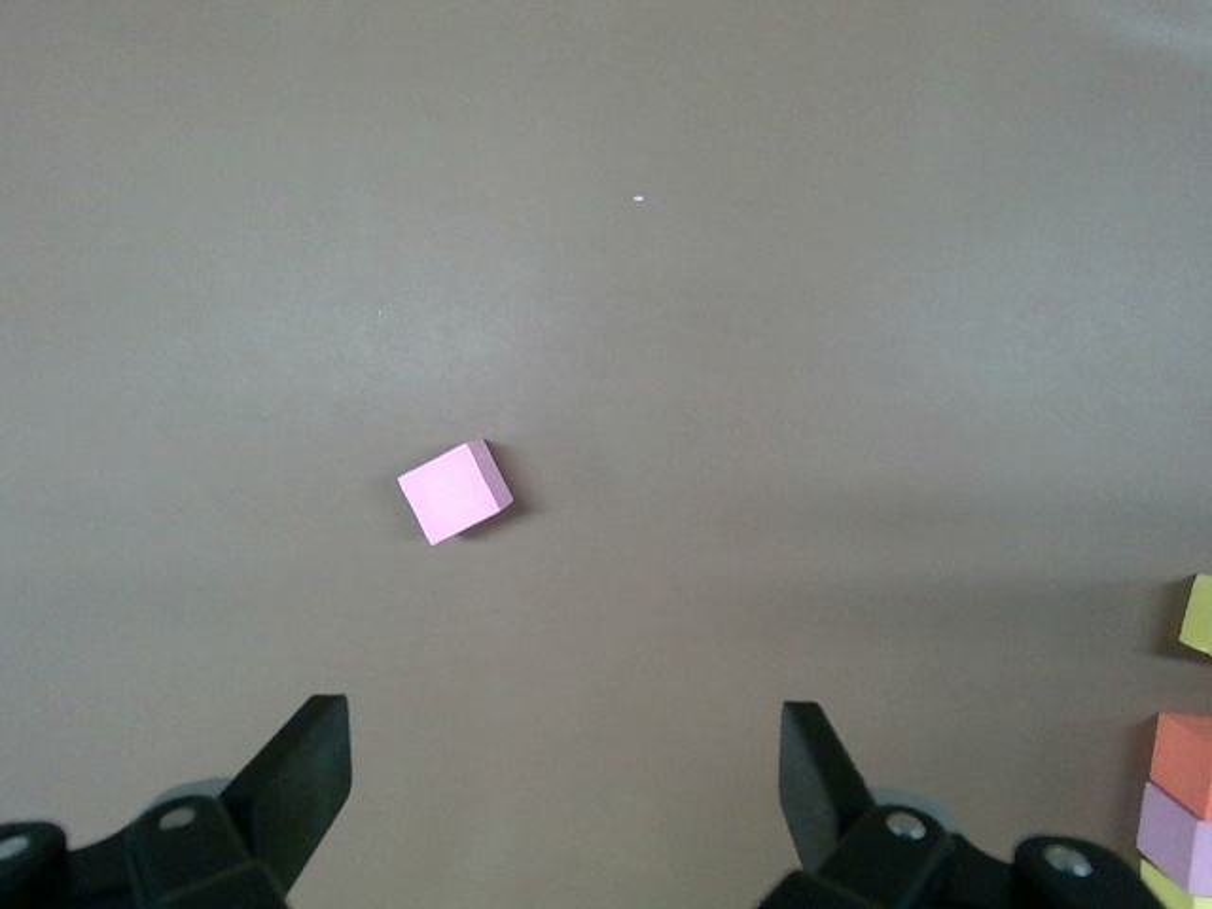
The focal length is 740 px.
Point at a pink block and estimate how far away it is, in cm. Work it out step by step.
Position in the image: (457, 491)
Edges: (415, 511), (498, 469)
Apparent size = √((498 - 415)² + (511 - 469)²) = 93 px
Physical size ≈ 7.3 cm
Distance from the camera = focal length × physical size / apparent size = 740 × 7.3 / 93 = 58.1 cm
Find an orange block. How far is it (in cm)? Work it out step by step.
Position in the image: (1180, 767)
Edges: (1180, 714), (1180, 803)
Apparent size = 803 - 714 = 89 px
Physical size ≈ 6.8 cm
Distance from the camera = focal length × physical size / apparent size = 740 × 6.8 / 89 = 56.5 cm
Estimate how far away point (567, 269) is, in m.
0.606
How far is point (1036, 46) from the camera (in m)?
0.575
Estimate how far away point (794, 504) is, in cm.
61.3
